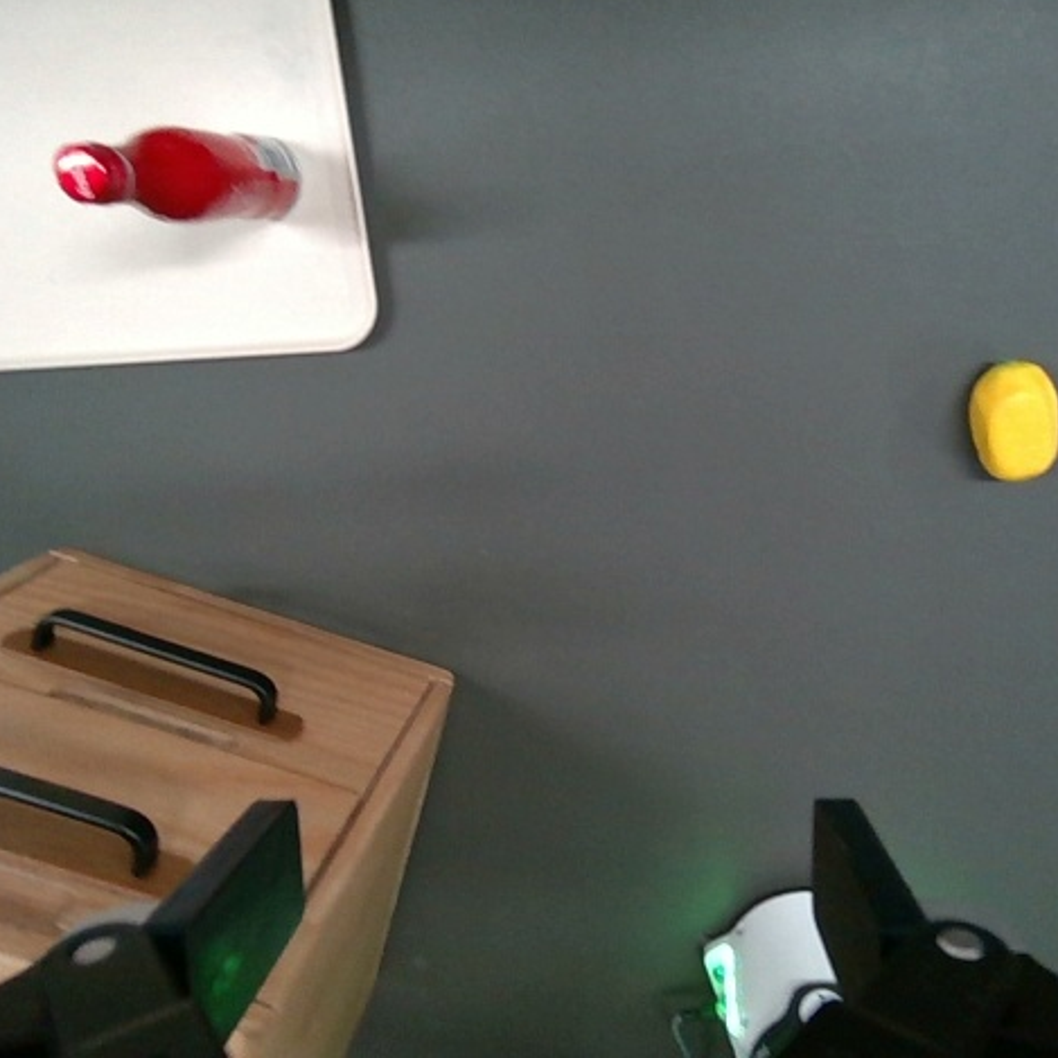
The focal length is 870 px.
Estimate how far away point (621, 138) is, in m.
0.550
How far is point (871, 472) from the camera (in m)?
0.612
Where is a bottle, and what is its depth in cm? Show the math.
Position in the image: (177, 172)
Edges: (177, 127), (177, 219)
Size in the image = 219 - 127 = 92 px
Physical size ≈ 4.8 cm
Distance from the camera = focal length * physical size / size in the image = 870 * 4.8 / 92 = 45.4 cm
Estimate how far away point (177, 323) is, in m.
0.620
